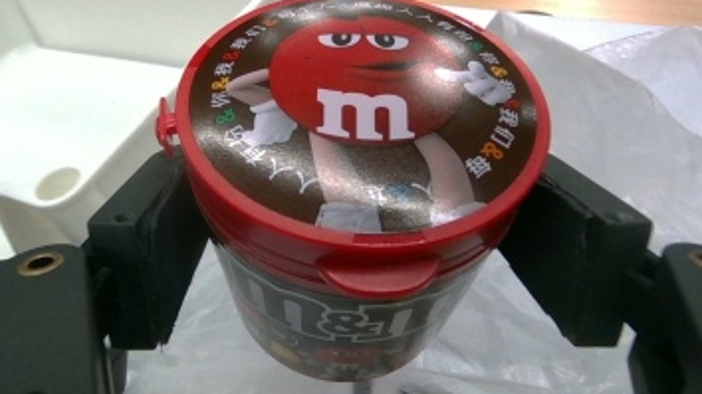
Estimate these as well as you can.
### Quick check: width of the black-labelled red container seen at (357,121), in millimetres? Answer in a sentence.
From the image, the width of the black-labelled red container seen at (357,121) is estimated at 63 mm.

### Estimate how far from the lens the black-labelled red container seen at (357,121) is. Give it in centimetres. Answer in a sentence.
The distance from the camera to the black-labelled red container seen at (357,121) is 7.3 cm.

